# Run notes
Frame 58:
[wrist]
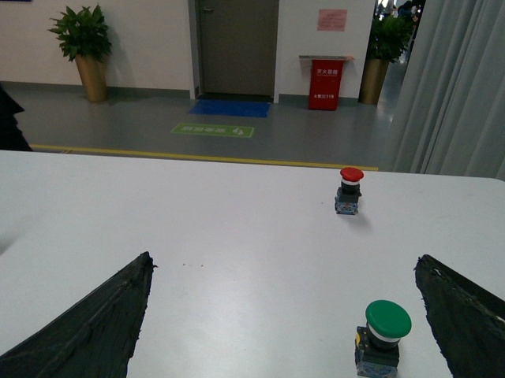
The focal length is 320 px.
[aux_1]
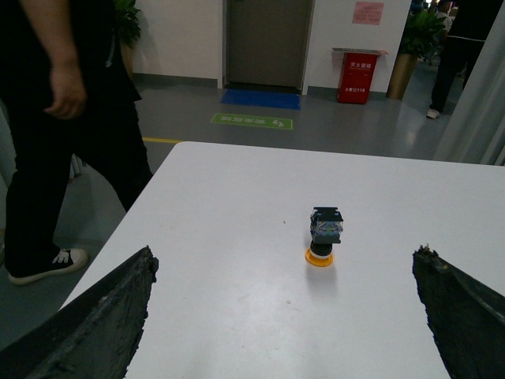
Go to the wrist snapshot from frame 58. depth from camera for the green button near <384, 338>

260 millimeters

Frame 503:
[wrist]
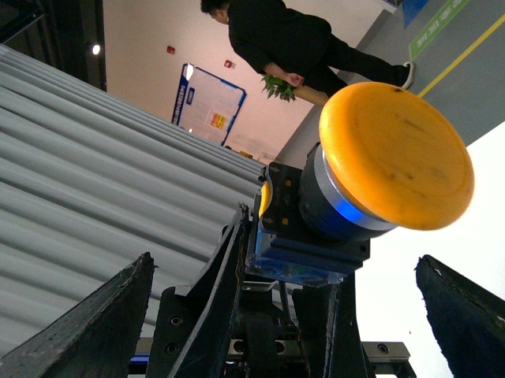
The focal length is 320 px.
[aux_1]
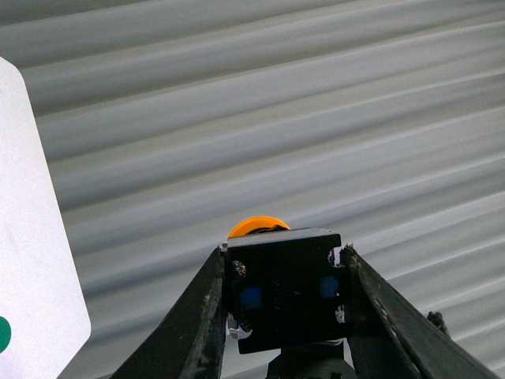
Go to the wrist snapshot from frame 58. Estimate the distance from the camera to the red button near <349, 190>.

508 millimeters

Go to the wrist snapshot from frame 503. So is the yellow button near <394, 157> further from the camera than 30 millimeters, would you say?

yes

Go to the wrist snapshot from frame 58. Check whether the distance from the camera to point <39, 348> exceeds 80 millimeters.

no

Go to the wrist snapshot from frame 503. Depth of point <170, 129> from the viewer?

1982 millimeters

